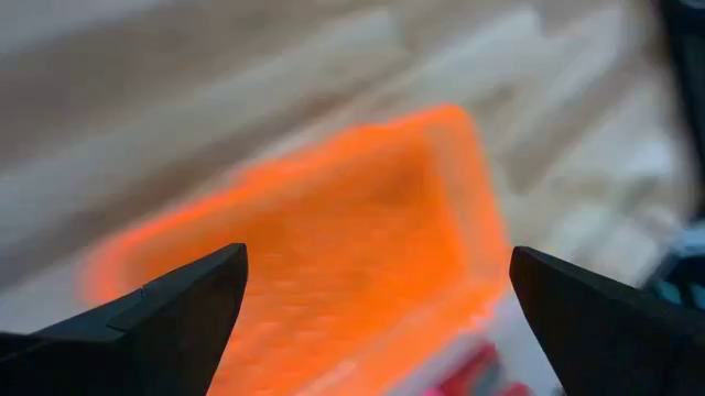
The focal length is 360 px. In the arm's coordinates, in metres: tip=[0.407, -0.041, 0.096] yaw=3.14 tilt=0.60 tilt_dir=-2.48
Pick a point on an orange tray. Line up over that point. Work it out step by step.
Orange tray: pixel (364, 218)
Spot straight below the gripper: (285, 236)
Error right in the picture: about 0.051 m
Error up in the picture: about 0.010 m
Picture right, in the arm's axes = (cos(yaw), sin(yaw)) = (cos(3.14), sin(3.14)) = (-1.000, 0.002)
Picture up, in the arm's axes = (-sin(yaw), cos(yaw)) = (-0.002, -1.000)
Move = error right * picture right + error up * picture up = 0.051 * (-1.000, 0.002) + 0.010 * (-0.002, -1.000) = (-0.051, -0.010) m
New position = tip + move = (0.407, -0.041) + (-0.051, -0.010) = (0.356, -0.051) m
Distance to move = sqrt((-0.051)^2 + (-0.010)^2) = 0.052 m
Lined up before moving (within 0.02 m)? 0.052 >= 0.02, so no
